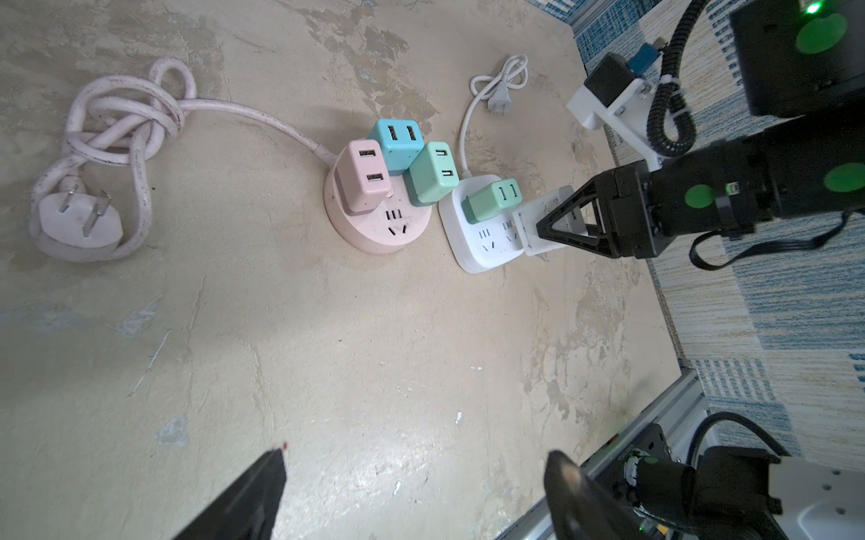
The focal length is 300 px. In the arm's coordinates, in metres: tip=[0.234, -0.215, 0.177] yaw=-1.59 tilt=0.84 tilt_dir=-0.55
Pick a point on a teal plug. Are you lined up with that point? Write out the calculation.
Teal plug: at (430, 177)
Going straight down, the gripper lands at: (303, 377)
Offset right in the image ≈ 0.081 m
Offset up in the image ≈ 0.155 m
Image right, in the arm's axes = (cos(yaw), sin(yaw)) = (cos(-1.59), sin(-1.59)) = (-0.019, -1.000)
Image up, in the arm's axes = (-sin(yaw), cos(yaw)) = (1.000, -0.019)
Move = offset right × image right + offset up × image up = 0.081 × (-0.019, -1.000) + 0.155 × (1.000, -0.019) = (0.153, -0.084) m
New position = tip + move = (0.234, -0.215) + (0.153, -0.084) = (0.387, -0.299) m
Distance to move = √(0.153² + (-0.084)²) = 0.175 m
Lined up (within 0.02 m)? 0.175 ≥ 0.02, so no
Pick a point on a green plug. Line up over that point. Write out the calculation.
Green plug: at (500, 195)
Going straight down, the gripper lands at: (303, 377)
Offset right in the image ≈ 0.153 m
Offset up in the image ≈ 0.151 m
Image right, in the arm's axes = (cos(yaw), sin(yaw)) = (cos(-1.59), sin(-1.59)) = (-0.019, -1.000)
Image up, in the arm's axes = (-sin(yaw), cos(yaw)) = (1.000, -0.019)
Move = offset right × image right + offset up × image up = 0.153 × (-0.019, -1.000) + 0.151 × (1.000, -0.019) = (0.148, -0.156) m
New position = tip + move = (0.234, -0.215) + (0.148, -0.156) = (0.382, -0.371) m
Distance to move = √(0.148² + (-0.156)²) = 0.215 m
Lined up to begin with (within 0.02 m)? 0.215 ≥ 0.02, so no
